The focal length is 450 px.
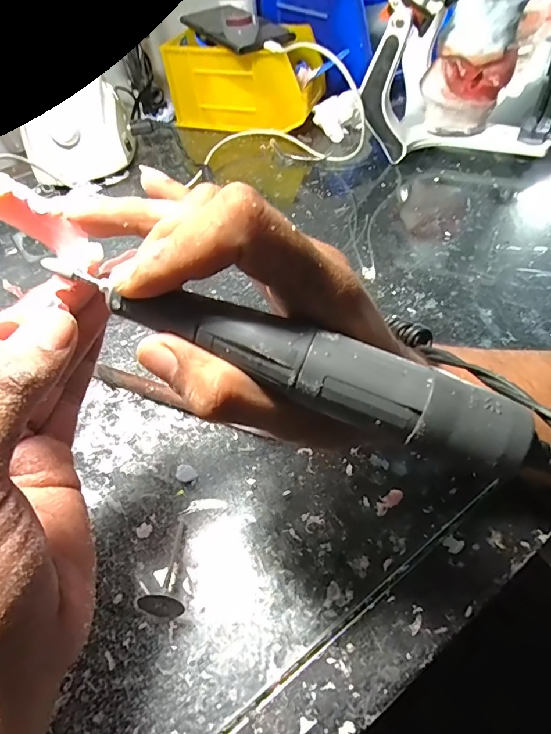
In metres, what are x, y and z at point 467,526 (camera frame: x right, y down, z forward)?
(0.098, 0.082, 0.231)

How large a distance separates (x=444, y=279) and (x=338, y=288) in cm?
24.1

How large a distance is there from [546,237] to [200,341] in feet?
1.192

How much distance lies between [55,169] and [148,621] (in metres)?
0.441

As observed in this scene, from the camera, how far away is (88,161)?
1.553 feet

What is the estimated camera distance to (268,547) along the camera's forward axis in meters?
0.230

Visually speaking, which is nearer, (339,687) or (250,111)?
(339,687)

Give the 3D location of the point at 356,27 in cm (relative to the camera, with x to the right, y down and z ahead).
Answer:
(9.5, -39.7, 52.6)

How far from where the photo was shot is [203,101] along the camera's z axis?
54.1 cm

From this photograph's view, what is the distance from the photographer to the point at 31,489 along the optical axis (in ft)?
0.578

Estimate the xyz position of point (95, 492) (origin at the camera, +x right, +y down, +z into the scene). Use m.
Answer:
(-0.102, 0.071, 0.254)

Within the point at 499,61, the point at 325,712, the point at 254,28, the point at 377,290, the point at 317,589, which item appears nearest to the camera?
the point at 325,712

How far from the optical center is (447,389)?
0.457 ft

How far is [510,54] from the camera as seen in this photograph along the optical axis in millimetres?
408

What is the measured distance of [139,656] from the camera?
0.662 ft

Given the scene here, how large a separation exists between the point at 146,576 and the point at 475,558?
0.163 m

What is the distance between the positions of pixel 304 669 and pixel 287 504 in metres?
0.075

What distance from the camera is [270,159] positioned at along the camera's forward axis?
20.24 inches

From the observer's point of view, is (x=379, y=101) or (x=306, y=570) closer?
(x=306, y=570)

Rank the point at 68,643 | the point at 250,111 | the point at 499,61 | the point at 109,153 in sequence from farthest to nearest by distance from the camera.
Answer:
the point at 250,111 → the point at 109,153 → the point at 499,61 → the point at 68,643

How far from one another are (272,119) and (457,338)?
372mm

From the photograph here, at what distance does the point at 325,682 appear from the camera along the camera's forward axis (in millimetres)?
194

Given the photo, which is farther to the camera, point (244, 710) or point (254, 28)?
point (254, 28)
